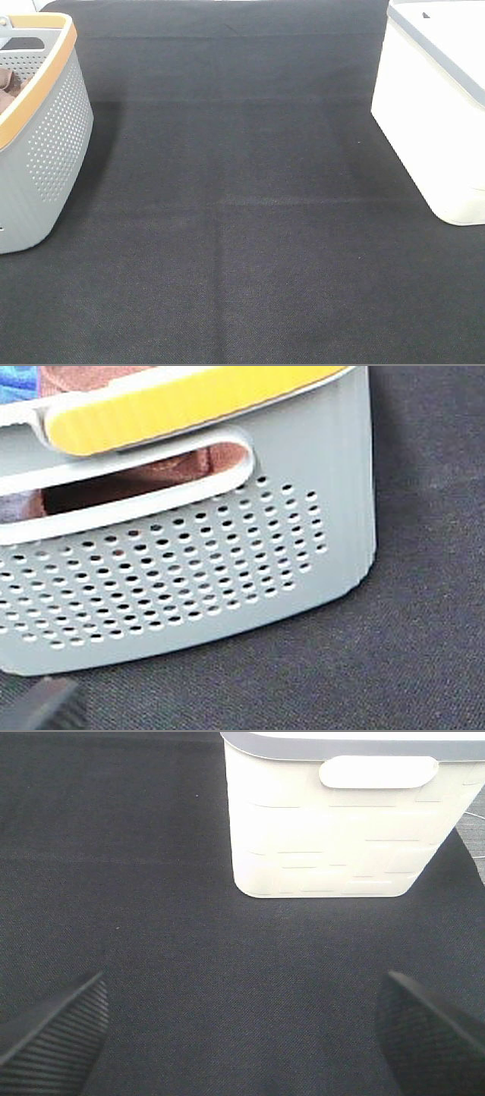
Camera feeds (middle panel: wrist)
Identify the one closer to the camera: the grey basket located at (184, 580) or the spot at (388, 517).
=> Of the two, the grey basket located at (184, 580) and the spot at (388, 517), the one nearest the camera is the grey basket located at (184, 580).
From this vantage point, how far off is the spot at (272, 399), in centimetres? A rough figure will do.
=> The camera is separated from the spot at (272, 399) by 30 centimetres.
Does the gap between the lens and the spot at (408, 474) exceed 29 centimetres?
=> Yes
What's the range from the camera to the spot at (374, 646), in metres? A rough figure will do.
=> Relative to the camera, the spot at (374, 646) sits at a depth of 0.41 metres.
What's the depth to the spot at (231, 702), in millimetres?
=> In camera coordinates, the spot at (231, 702) has a depth of 408 millimetres.
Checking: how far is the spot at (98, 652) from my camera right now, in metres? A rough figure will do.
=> From the lens, the spot at (98, 652) is about 0.42 metres away.
